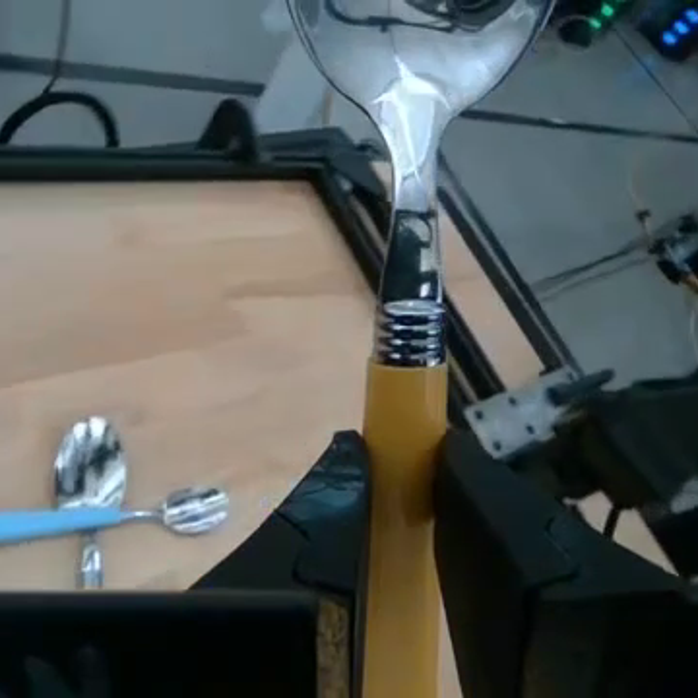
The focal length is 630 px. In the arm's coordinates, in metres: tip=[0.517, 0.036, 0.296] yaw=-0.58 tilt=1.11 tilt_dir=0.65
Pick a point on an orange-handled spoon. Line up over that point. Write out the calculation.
Orange-handled spoon: pixel (404, 291)
Spot straight below the gripper: (385, 463)
Offset right in the picture ≈ -0.015 m, after correcting for the viewing angle (in raw pixels, the point is right of the landing spot)
Offset up in the picture ≈ 0.014 m
Picture right, in the arm's axes = (cos(yaw), sin(yaw)) = (cos(-0.58), sin(-0.58)) = (0.836, -0.548)
Picture up, in the arm's axes = (-sin(yaw), cos(yaw)) = (0.548, 0.836)
Move = offset right · picture right + offset up · picture up = -0.015 · (0.836, -0.548) + 0.014 · (0.548, 0.836) = (-0.005, 0.020) m
Target = tip + move = (0.517, 0.036) + (-0.005, 0.020) = (0.512, 0.056) m
Length of the move = √((-0.005)² + 0.020²) = 0.021 m
Lined up before the move (within 0.02 m)? 0.021 ≥ 0.02, so no
